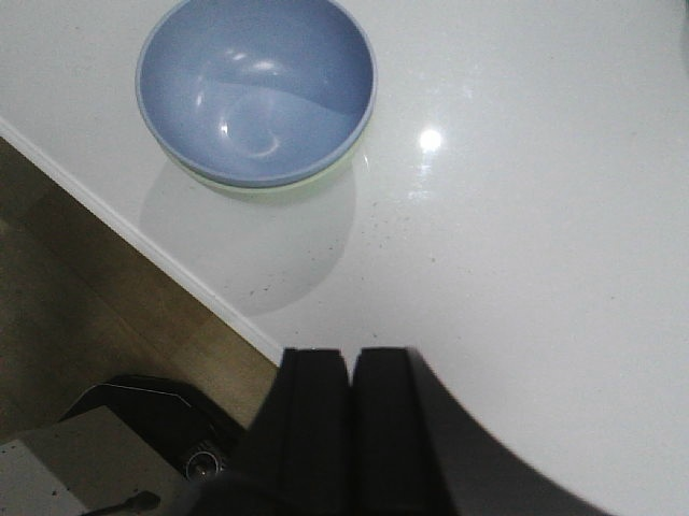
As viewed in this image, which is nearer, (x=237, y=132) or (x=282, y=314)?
(x=282, y=314)

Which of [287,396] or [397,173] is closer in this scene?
[287,396]

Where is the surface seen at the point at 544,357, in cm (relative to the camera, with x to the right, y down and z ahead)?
(12.0, 6.6, 31.5)

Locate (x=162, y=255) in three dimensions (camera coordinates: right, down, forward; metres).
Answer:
(-0.115, 0.006, 0.341)

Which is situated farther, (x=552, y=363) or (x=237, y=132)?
(x=237, y=132)

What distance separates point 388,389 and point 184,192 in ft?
0.94

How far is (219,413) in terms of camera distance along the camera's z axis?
3.278 feet

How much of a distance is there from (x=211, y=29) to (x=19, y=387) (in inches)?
38.92

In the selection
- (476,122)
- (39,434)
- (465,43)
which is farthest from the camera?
(39,434)

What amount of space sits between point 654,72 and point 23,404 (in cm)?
114.5

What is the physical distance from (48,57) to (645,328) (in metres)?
0.45

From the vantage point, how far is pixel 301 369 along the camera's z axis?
0.10 meters

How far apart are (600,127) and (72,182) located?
0.36m

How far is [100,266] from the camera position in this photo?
113.6 centimetres

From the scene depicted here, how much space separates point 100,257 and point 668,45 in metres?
1.08

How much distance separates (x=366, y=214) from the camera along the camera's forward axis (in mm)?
349

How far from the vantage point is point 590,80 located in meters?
0.39

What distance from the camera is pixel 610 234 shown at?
343mm

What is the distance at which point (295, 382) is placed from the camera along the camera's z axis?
98mm

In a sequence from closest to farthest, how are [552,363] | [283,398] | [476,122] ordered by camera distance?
[283,398] → [552,363] → [476,122]

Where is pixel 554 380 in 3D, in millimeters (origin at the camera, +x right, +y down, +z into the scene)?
(124, 78, 310)

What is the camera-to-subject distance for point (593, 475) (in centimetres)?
29.2

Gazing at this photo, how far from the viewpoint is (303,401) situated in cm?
9.2
